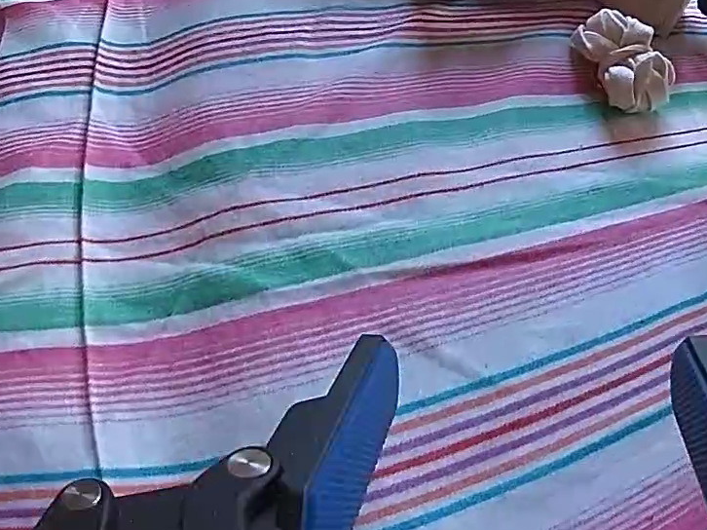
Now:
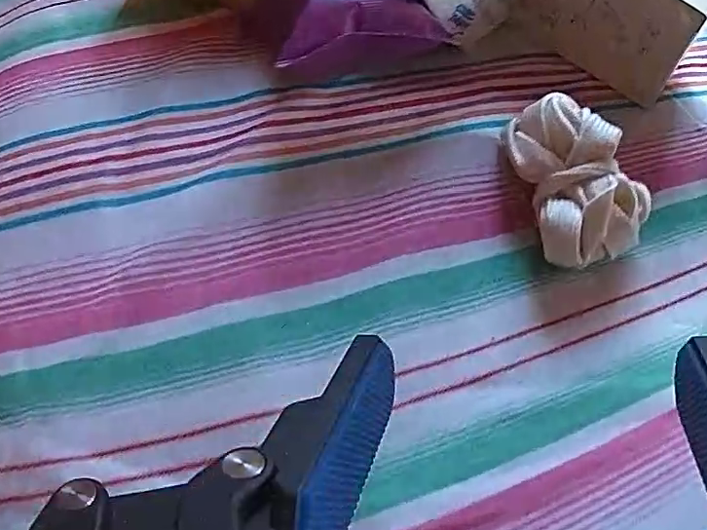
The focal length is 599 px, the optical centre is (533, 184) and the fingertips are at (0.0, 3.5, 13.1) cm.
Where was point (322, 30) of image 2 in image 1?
out of view
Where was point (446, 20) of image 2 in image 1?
out of view
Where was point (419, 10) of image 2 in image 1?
out of view
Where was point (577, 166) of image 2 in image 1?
[627, 46]
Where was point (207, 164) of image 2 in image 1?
[375, 39]
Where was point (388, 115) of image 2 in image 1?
[493, 24]
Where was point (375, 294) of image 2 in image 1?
[498, 115]
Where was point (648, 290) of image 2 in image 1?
[677, 134]
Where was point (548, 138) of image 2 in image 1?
[606, 32]
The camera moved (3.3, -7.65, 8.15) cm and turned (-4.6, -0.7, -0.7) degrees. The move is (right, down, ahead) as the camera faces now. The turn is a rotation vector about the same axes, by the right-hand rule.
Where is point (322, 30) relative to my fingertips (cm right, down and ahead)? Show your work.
Same point in image 1: out of view, so can't triangulate
Depth ≈ 16.1 cm
Right of the camera ≈ -6.1 cm
Down from the camera ≈ -4.4 cm
Offset = (right, down, depth) - fingertips = (-6.1, -4.4, 16.1) - (0.0, 3.5, 13.1) = (-6.1, -7.9, 3.0) cm
Would closing now pinch that exact spot? no
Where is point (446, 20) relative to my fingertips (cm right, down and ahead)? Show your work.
Same point in image 1: out of view, so can't triangulate
Depth ≈ 18.8 cm
Right of the camera ≈ -2.8 cm
Down from the camera ≈ -5.3 cm
Offset = (right, down, depth) - fingertips = (-2.8, -5.3, 18.8) - (0.0, 3.5, 13.1) = (-2.8, -8.8, 5.7) cm
Would closing now pinch that exact spot? no
